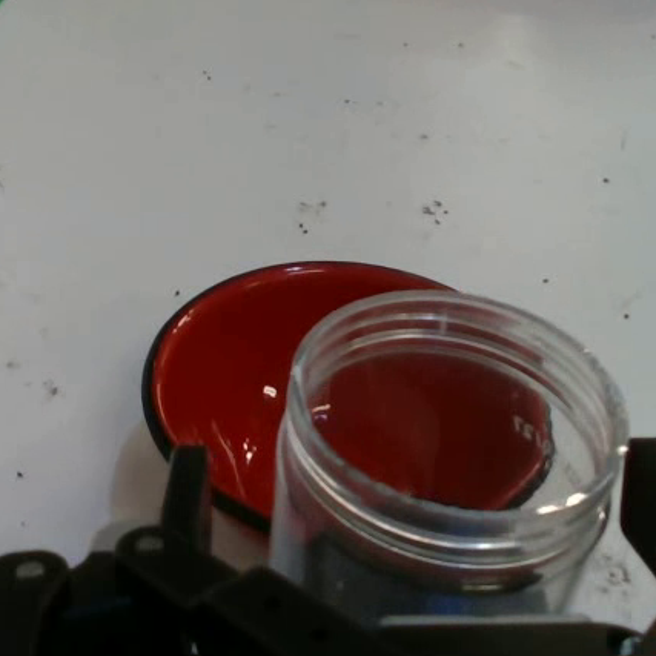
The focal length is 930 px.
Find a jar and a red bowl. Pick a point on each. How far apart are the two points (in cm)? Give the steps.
Jar: pixel (455, 432), depth ≈ 22.3 cm
Red bowl: pixel (218, 363), depth ≈ 39.8 cm
Gap in the image plane ≈ 6.1 cm
Depth gap = 39.8 − 22.3 = 17.5 cm
Straight-line distance = √(gap in the image plane² + depth gap²) = √(6.1² + 17.5²) = 18.5 cm
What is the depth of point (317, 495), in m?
0.17
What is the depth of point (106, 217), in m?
0.55
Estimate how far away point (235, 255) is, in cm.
52.0
